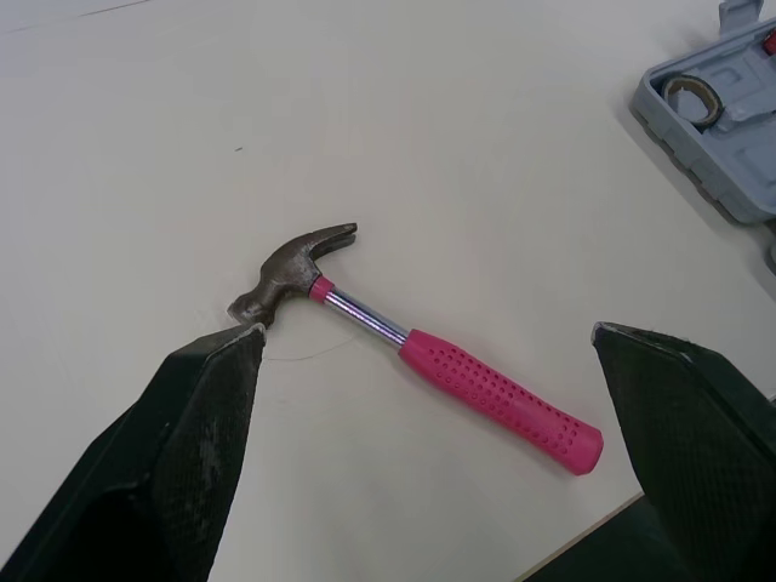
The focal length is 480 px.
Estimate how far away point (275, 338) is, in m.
0.232
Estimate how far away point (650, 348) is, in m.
0.082
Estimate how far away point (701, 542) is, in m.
0.068
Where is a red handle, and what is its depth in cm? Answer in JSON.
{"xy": [458, 375], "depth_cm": 22.2}
